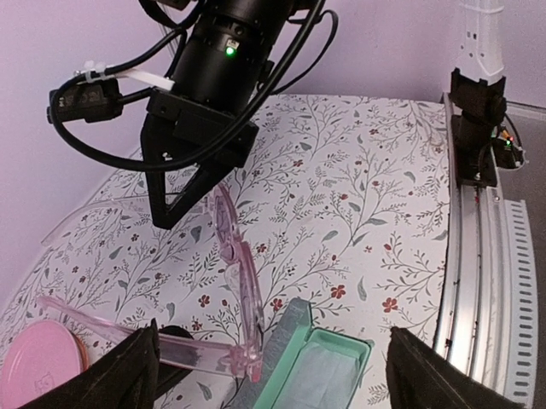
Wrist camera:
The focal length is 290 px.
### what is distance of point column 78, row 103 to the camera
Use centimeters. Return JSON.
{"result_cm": 15.4}

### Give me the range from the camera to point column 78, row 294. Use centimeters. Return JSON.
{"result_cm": 40.4}

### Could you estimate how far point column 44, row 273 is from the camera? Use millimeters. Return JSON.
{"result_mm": 460}

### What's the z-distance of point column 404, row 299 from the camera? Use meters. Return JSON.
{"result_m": 0.292}

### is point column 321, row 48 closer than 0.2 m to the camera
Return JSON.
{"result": false}

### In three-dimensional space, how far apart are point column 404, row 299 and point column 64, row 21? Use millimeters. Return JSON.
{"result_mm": 830}

